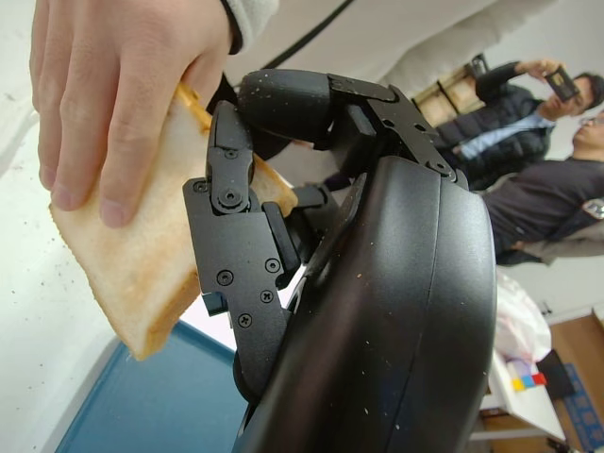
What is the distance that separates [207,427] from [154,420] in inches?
1.82

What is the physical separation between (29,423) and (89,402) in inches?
1.29

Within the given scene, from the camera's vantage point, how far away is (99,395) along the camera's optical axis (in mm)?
192

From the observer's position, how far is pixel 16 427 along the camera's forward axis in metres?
0.155

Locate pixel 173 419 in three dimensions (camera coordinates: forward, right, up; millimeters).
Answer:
(217, -92, -153)

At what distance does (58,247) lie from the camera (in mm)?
217

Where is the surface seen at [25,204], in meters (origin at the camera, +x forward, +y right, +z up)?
(0.214, -0.204, 0.013)

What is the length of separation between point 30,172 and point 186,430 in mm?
241

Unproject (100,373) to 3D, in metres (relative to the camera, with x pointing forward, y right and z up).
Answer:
(0.200, -0.136, -0.108)

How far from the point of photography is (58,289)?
0.205 meters

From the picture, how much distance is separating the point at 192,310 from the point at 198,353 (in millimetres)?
39

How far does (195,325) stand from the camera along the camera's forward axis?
0.265 meters

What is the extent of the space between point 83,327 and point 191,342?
8.4 centimetres

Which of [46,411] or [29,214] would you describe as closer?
[46,411]

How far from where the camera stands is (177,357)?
240 millimetres

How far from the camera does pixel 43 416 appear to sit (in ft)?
0.549

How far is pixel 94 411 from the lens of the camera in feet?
0.609

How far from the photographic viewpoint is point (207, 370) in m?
0.252

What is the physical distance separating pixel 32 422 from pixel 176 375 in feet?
0.307
